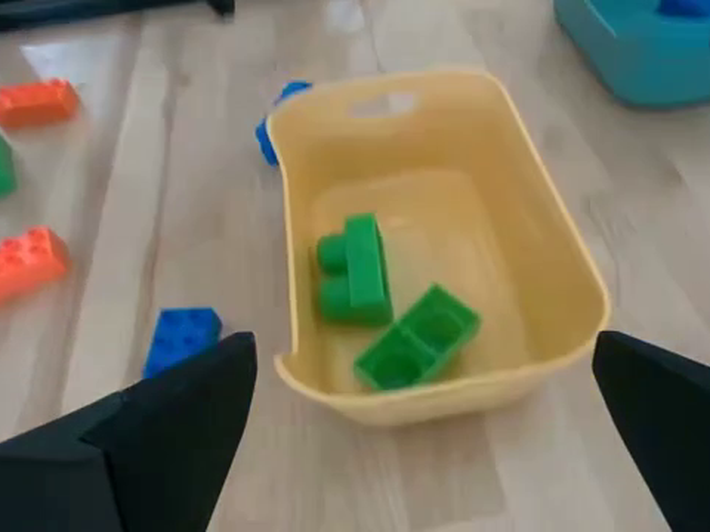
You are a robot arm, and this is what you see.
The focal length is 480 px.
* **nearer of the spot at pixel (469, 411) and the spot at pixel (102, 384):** the spot at pixel (469, 411)
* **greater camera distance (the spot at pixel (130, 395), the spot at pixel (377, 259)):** the spot at pixel (377, 259)
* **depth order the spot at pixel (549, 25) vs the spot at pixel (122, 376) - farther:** the spot at pixel (549, 25)
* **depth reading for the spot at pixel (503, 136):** 26.8 centimeters
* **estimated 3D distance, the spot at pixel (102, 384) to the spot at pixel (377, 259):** 17.2 centimeters
